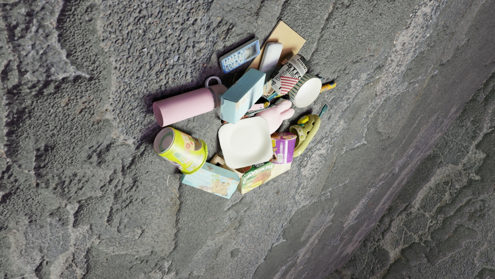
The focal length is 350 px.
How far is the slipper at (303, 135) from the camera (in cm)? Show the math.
Edge pixels: (319, 117), (293, 156)
Actual size across the view ≈ 17.7 cm
Size in pixels = sqrt((319 - 293)^2 + (156 - 117)^2) = 47 px
Distance from the camera = focal length * actual size / size in pixels = 350 * 17.7 / 47 = 131.8 cm
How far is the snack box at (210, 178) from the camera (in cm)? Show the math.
Edge pixels: (183, 174), (234, 192)
Actual size across the view ≈ 17.2 cm
Size in pixels = sqrt((234 - 183)^2 + (192 - 174)^2) = 54 px
Distance from the camera = focal length * actual size / size in pixels = 350 * 17.2 / 54 = 111.5 cm
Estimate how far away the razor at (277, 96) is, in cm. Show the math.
Edge pixels: (265, 98), (289, 95)
Actual size across the view ≈ 7.8 cm
Size in pixels = sqrt((289 - 265)^2 + (98 - 95)^2) = 24 px
Distance from the camera = focal length * actual size / size in pixels = 350 * 7.8 / 24 = 113.8 cm
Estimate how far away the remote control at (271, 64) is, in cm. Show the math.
Edge pixels: (277, 42), (265, 82)
Actual size across the view ≈ 12.3 cm
Size in pixels = sqrt((277 - 265)^2 + (82 - 42)^2) = 42 px
Distance from the camera = focal length * actual size / size in pixels = 350 * 12.3 / 42 = 102.5 cm
